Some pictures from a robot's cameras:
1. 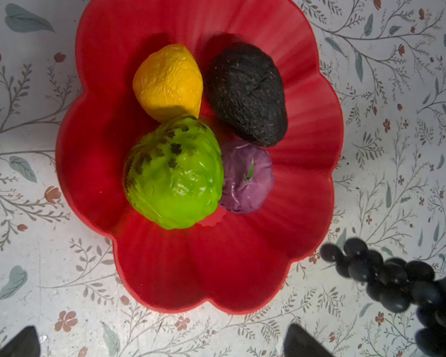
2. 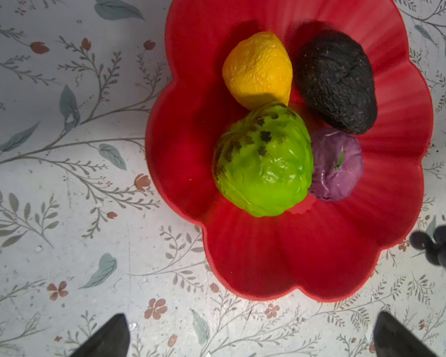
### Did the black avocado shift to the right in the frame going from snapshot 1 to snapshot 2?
yes

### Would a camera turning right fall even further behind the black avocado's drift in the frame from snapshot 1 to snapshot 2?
no

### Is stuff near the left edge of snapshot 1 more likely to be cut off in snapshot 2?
no

